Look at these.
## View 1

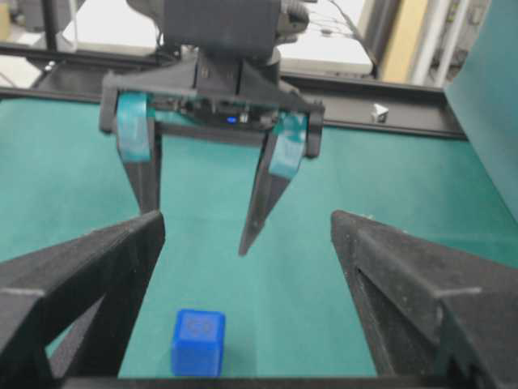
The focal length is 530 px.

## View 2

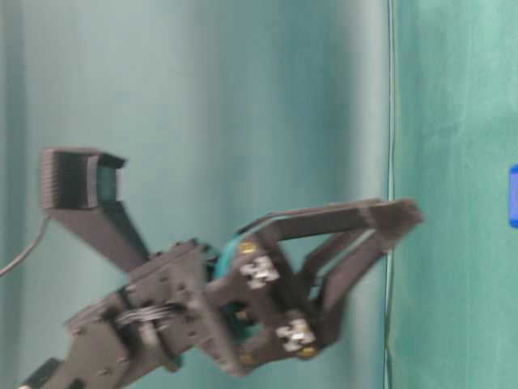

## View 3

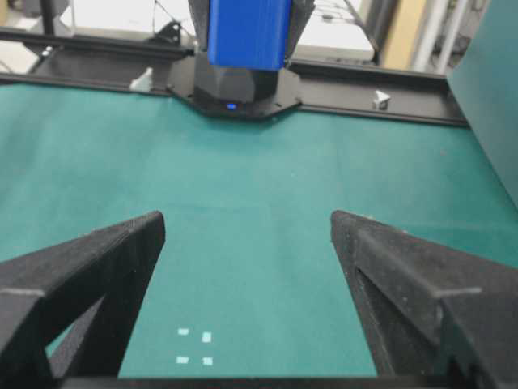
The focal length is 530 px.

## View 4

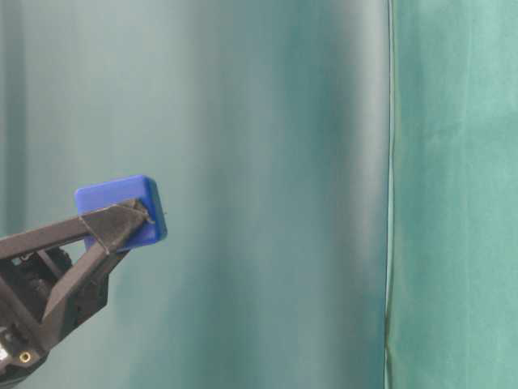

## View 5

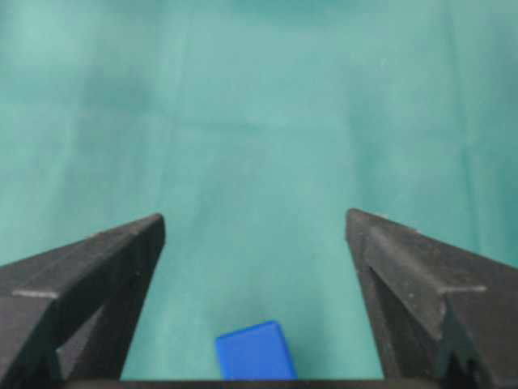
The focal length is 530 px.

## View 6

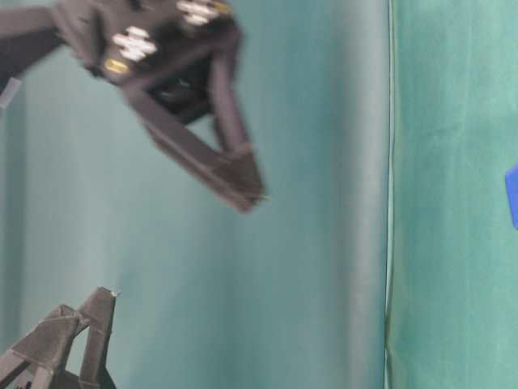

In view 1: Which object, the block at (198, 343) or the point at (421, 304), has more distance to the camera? Farther: the block at (198, 343)
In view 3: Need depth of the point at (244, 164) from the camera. Around 0.650 m.
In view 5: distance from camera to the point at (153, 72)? Close to 0.442 m.
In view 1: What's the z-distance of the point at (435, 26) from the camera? It's roughly 1.884 m from the lens.
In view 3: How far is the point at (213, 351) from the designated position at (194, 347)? Just about 0.016 m.
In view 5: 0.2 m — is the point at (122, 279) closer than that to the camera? Yes.
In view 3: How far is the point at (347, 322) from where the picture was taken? 0.481 m or so.
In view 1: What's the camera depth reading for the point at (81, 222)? Roughly 0.544 m from the viewpoint.
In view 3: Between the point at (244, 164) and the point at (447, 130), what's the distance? Estimated: 0.330 m.
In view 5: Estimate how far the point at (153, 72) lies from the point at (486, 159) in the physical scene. It's about 0.282 m.
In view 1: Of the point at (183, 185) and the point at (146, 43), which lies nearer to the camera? The closer one is the point at (183, 185).
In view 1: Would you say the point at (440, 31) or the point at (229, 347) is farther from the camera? Farther: the point at (440, 31)
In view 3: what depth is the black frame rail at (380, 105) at About 0.790 m.
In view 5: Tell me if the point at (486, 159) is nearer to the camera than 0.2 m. No.
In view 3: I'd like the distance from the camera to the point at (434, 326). About 0.089 m.
